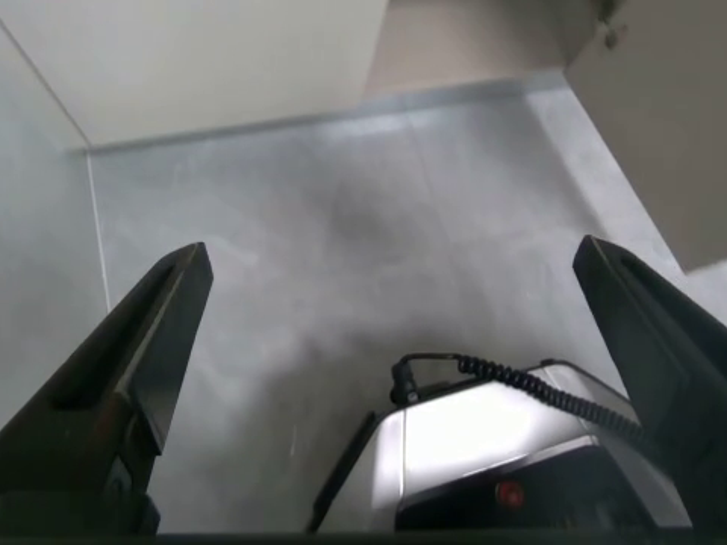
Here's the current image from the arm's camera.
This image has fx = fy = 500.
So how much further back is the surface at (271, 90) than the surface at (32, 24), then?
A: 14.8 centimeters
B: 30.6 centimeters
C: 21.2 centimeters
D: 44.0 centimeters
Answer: C
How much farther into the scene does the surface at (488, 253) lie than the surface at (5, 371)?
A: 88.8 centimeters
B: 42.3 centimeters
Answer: B
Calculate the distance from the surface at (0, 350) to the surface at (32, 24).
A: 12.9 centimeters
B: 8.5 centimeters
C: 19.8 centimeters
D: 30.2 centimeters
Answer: D
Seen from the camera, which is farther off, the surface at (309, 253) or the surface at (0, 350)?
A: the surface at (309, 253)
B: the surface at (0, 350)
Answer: A
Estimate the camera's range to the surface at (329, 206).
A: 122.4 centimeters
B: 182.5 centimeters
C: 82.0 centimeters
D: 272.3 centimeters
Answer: C
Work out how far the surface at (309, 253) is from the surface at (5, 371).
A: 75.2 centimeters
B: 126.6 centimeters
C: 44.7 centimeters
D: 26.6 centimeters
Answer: C
